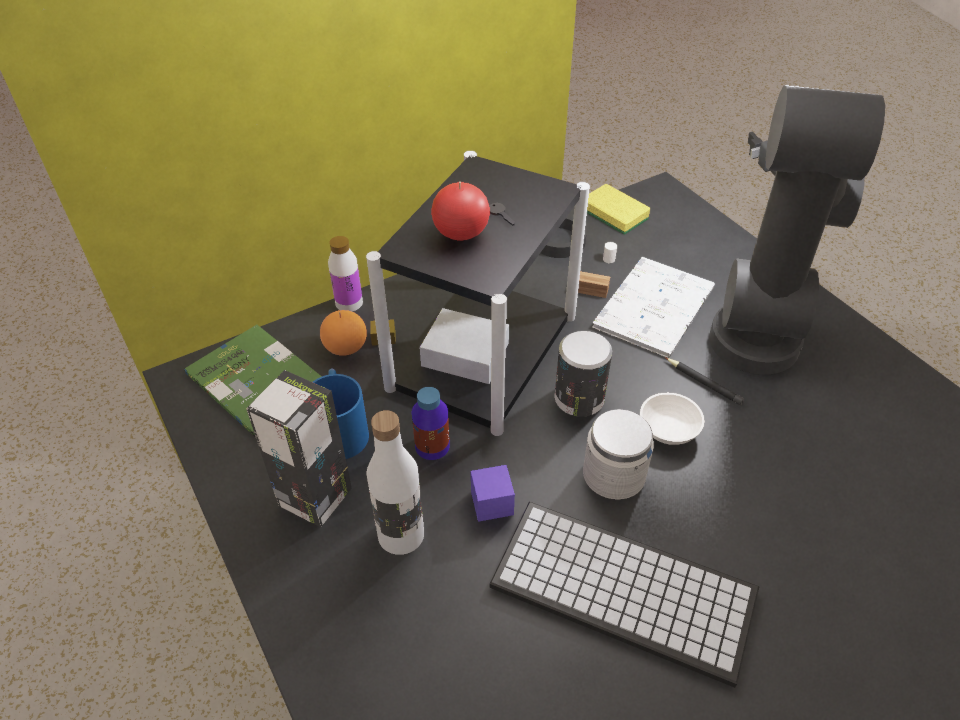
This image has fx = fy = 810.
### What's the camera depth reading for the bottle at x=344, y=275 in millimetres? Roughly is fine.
It's 1284 mm away.

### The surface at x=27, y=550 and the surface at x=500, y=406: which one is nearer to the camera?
The surface at x=500, y=406 is closer.

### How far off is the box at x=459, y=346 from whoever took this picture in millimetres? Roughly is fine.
Roughly 1202 mm from the viewpoint.

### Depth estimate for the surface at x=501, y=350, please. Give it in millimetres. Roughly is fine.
About 1033 mm from the camera.

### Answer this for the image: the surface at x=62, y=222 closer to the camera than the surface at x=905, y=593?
no

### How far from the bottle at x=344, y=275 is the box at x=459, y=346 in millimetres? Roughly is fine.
My estimate is 232 mm.

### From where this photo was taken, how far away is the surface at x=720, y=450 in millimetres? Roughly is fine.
It's about 1140 mm away.

